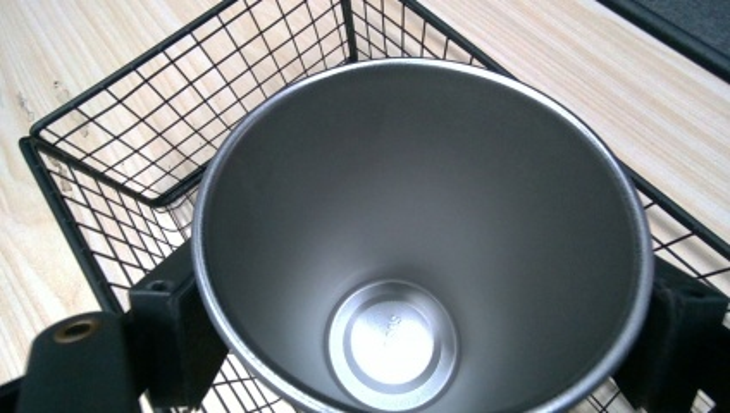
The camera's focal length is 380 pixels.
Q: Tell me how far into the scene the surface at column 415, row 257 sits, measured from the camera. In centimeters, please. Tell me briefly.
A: Close to 12.3 centimeters.
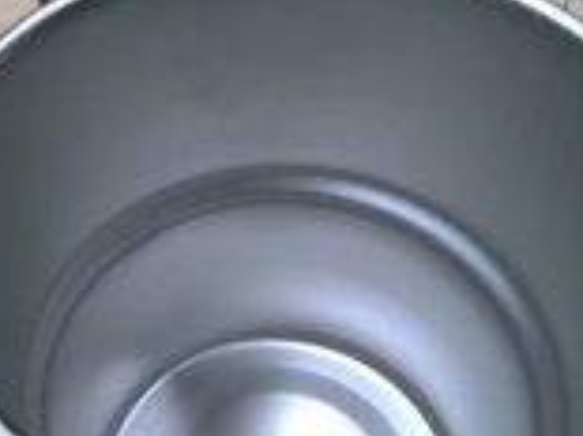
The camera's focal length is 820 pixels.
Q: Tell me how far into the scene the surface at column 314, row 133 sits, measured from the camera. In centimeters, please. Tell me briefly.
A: Close to 10.2 centimeters.
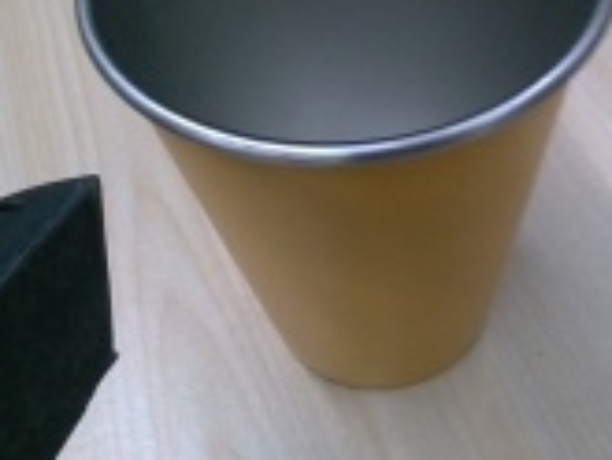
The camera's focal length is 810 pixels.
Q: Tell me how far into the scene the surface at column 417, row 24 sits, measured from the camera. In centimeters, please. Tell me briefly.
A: Close to 17.6 centimeters.
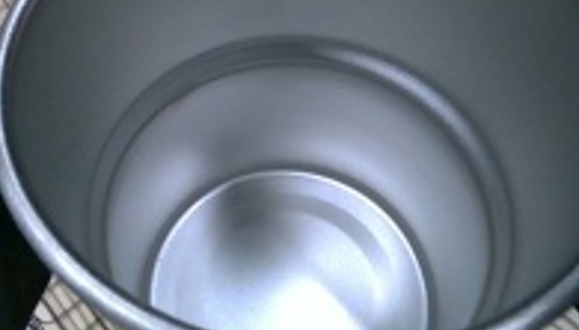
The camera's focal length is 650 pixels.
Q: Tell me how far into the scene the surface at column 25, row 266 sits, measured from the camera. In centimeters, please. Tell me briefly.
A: Close to 7.8 centimeters.
